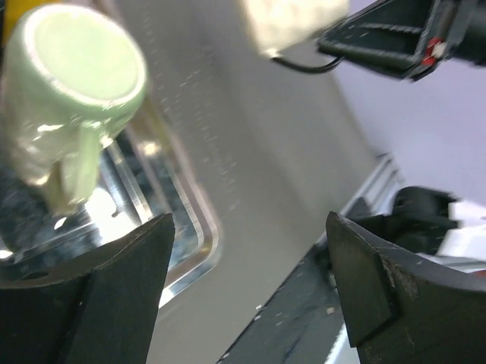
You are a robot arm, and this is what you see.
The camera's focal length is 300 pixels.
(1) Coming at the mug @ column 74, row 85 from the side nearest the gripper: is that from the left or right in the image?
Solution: Right.
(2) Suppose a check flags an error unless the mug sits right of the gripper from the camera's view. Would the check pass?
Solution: No.
